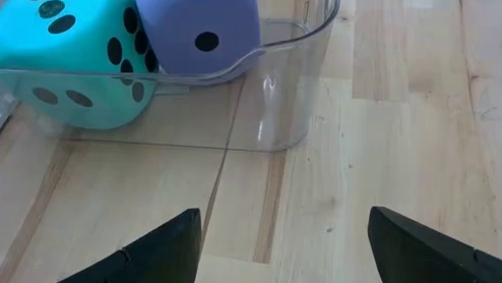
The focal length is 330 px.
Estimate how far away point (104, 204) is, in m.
0.230
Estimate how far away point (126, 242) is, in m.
0.214
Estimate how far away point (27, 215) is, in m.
0.230
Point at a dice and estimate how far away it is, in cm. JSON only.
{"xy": [198, 10], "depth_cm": 21.6}
